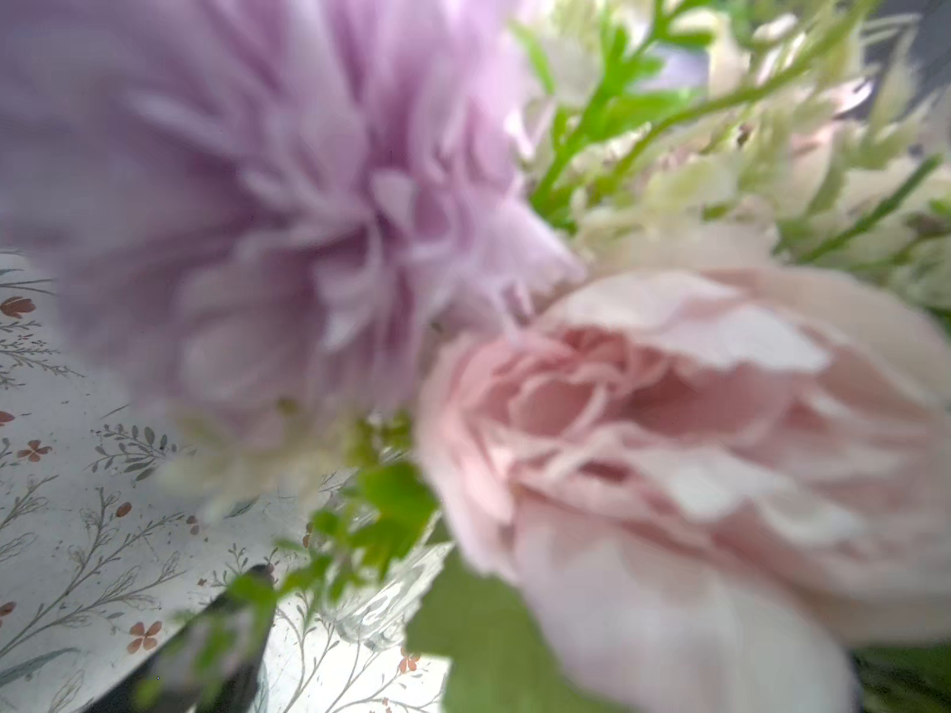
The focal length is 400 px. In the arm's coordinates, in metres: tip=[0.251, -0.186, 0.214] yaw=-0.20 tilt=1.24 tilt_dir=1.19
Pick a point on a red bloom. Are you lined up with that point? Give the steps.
Red bloom: at (15, 305)
Going straight down, the gripper lands at: (302, 678)
Error right in the image: about -0.225 m
Error up in the image: about 0.171 m
Image right, in the arm's axes = (cos(yaw), sin(yaw)) = (cos(-0.20), sin(-0.20)) = (0.980, -0.199)
Image up, in the arm's axes = (-sin(yaw), cos(yaw)) = (0.199, 0.980)
Move = error right * image right + error up * image up = -0.225 * (0.980, -0.199) + 0.171 * (0.199, 0.980) = (-0.186, 0.212) m
Goal = tip + move = (0.251, -0.186) + (-0.186, 0.212) = (0.065, 0.026) m
Distance to move = sqrt((-0.186)^2 + 0.212^2) = 0.282 m
Lined up (within 0.02 m)? 0.282 >= 0.02, so no
